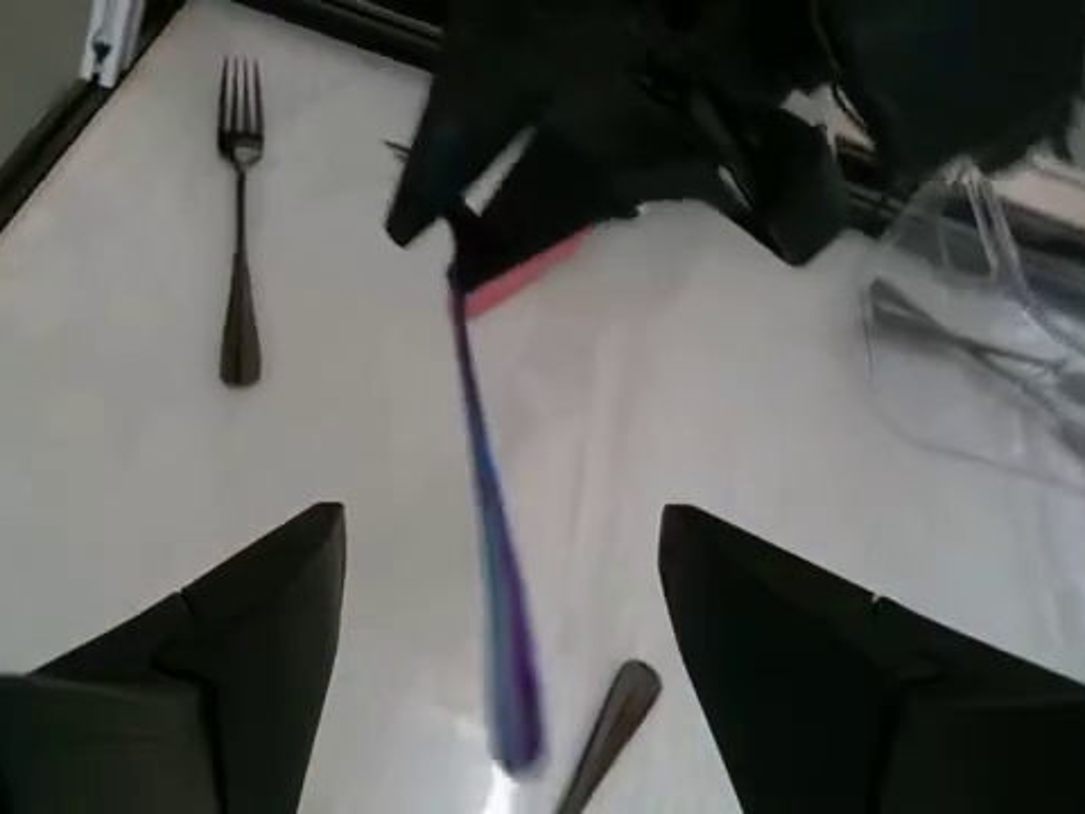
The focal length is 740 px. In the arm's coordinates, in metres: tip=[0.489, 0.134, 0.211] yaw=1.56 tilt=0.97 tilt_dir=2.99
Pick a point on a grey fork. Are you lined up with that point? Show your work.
Grey fork: at (240, 93)
Spot straight below the gripper: (357, 757)
Gap right in the picture ≈ -0.096 m
Gap up in the picture ≈ 0.343 m
Picture right, in the arm's axes = (cos(yaw), sin(yaw)) = (cos(1.56), sin(1.56)) = (0.011, 1.000)
Picture up, in the arm's axes = (-sin(yaw), cos(yaw)) = (-1.000, 0.011)
Move = gap right × picture right + gap up × picture up = -0.096 × (0.011, 1.000) + 0.343 × (-1.000, 0.011) = (-0.344, -0.092) m
Target = tip + move = (0.489, 0.134) + (-0.344, -0.092) = (0.145, 0.042) m
Length of the move = √((-0.344)² + (-0.092)²) = 0.356 m
Lined up (within 0.02 m)? 0.356 ≥ 0.02, so no
